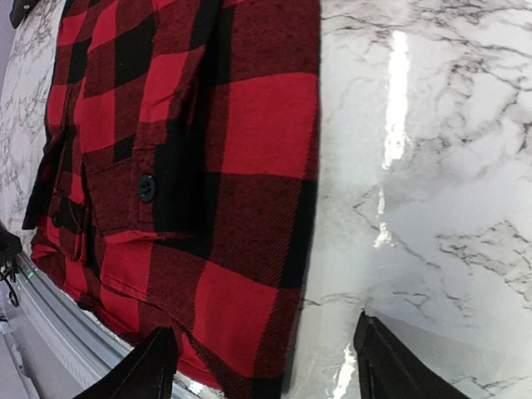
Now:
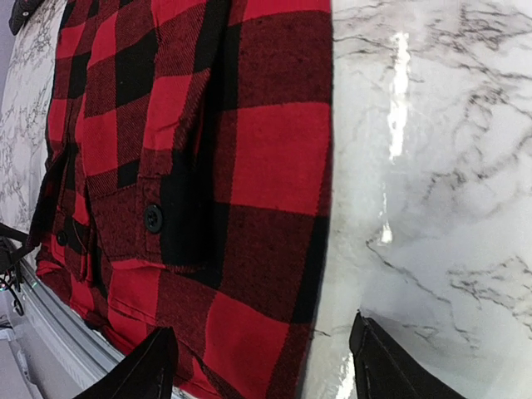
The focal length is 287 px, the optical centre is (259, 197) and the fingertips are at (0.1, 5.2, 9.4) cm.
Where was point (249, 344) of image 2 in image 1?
[238, 313]
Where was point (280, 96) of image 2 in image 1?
[270, 68]
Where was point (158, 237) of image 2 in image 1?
[151, 206]
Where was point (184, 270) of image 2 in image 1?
[175, 237]
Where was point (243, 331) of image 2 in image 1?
[233, 300]
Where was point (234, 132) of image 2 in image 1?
[227, 105]
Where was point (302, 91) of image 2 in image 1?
[291, 63]
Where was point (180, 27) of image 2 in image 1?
[178, 9]
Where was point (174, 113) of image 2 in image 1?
[170, 86]
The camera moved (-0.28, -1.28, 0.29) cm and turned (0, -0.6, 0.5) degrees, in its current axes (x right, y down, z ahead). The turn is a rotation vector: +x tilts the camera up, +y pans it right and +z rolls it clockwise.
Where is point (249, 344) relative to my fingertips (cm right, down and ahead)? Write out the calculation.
Match in image 1: (238, 313)
Lens distortion: too large to triangulate
Depth ≈ 10.9 cm
Right of the camera ≈ -0.4 cm
Down from the camera ≈ 6.1 cm
From the fingertips = (right, down, depth) − fingertips = (-0.4, 6.1, 10.9) − (0.1, 5.2, 9.4) = (-0.5, 0.9, 1.5) cm
Between the fingers? maybe
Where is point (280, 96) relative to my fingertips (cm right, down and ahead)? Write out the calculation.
Match in image 1: (270, 68)
Lens distortion: too large to triangulate
Depth ≈ 10.2 cm
Right of the camera ≈ 0.8 cm
Down from the camera ≈ -3.8 cm
From the fingertips = (right, down, depth) − fingertips = (0.8, -3.8, 10.2) − (0.1, 5.2, 9.4) = (0.7, -9.0, 0.8) cm
Between the fingers? no
